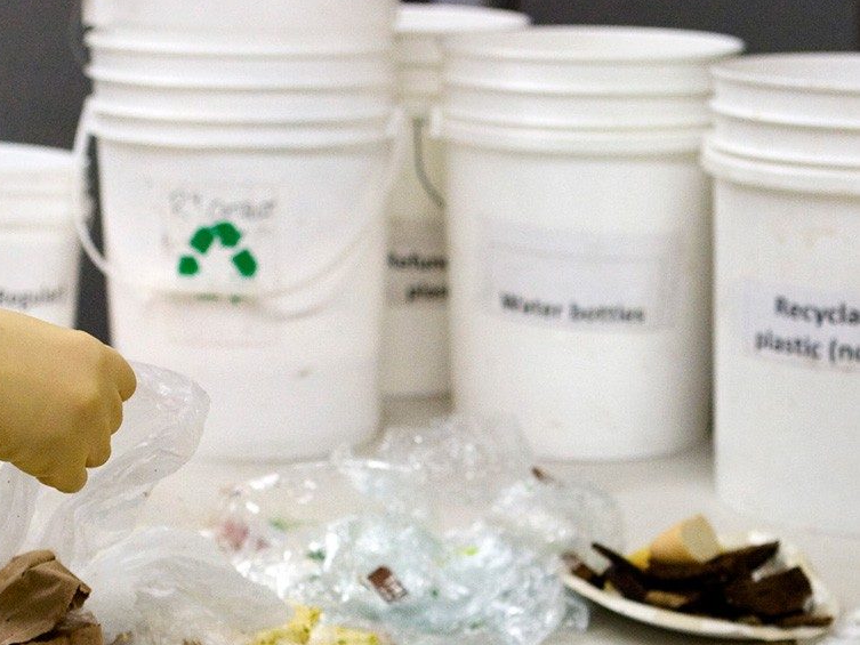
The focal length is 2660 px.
At full length, the large white bucket seen at (581, 236) measures close to 0.39 m.
Out of the white plastic bucket seen at (422, 207) and the shredded plastic seen at (426, 542), closest to the camera is the shredded plastic.
The 3D distance between the shredded plastic seen at (426, 542) and the large white bucket seen at (581, 236) comes to 0.42 m.
Measured end to end, the white plastic bucket seen at (422, 207) is approximately 0.41 m.
Based on the photo, the length of the paper plate is estimated at 0.20 m.
